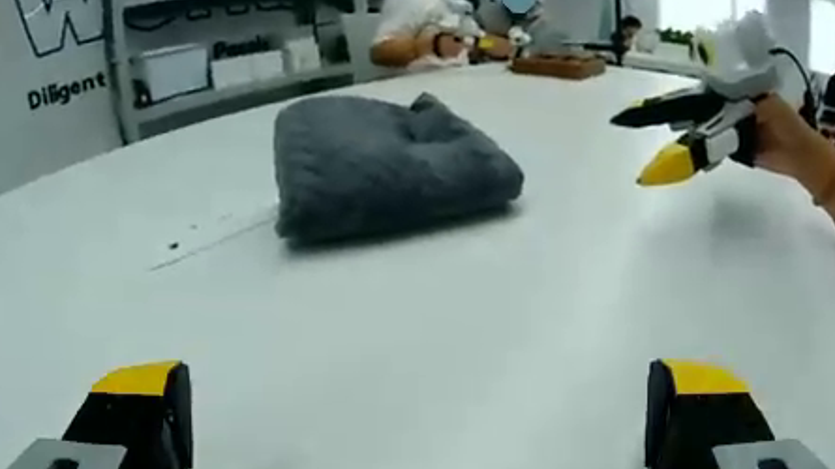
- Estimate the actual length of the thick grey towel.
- Probably 19.1 cm.
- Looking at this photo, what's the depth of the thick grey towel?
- 29.3 cm, roughly.
